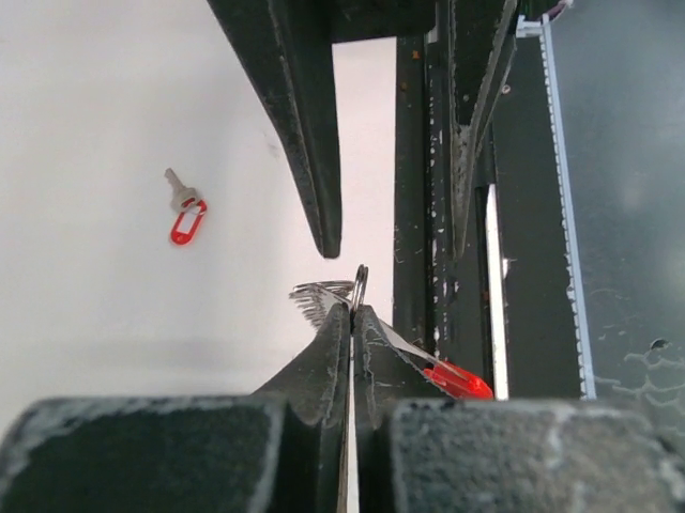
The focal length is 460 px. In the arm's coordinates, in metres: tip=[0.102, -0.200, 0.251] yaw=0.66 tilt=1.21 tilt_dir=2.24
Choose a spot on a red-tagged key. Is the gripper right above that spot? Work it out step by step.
Red-tagged key: pixel (183, 232)
Going straight down, the gripper lands at: (366, 375)
Error right in the image ~ -0.169 m
Error up in the image ~ 0.133 m
Image right, in the arm's axes = (cos(yaw), sin(yaw)) = (cos(0.66), sin(0.66)) = (0.790, 0.613)
Image up, in the arm's axes = (-sin(yaw), cos(yaw)) = (-0.613, 0.790)
Move = error right * image right + error up * image up = -0.169 * (0.790, 0.613) + 0.133 * (-0.613, 0.790) = (-0.215, 0.001) m
Goal = tip + move = (0.102, -0.200) + (-0.215, 0.001) = (-0.113, -0.199) m
Distance to move = sqrt((-0.215)**2 + 0.001**2) = 0.215 m
Lined up (within 0.02 m)? 0.215 >= 0.02, so no
